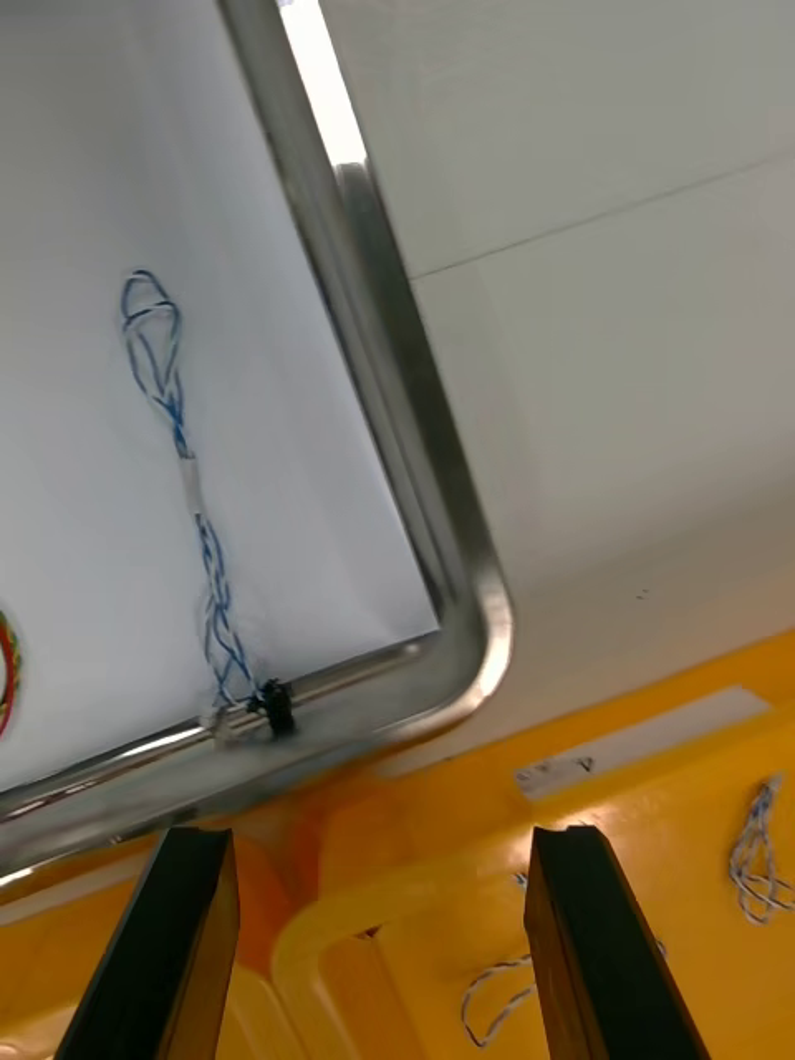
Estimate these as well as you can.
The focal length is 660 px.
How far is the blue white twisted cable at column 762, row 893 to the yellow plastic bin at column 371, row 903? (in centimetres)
21.5

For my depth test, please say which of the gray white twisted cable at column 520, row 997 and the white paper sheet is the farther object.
gray white twisted cable

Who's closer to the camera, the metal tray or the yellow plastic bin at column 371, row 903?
yellow plastic bin

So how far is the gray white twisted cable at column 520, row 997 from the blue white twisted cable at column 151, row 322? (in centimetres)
31.7

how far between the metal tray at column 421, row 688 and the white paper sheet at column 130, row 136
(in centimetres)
19.7

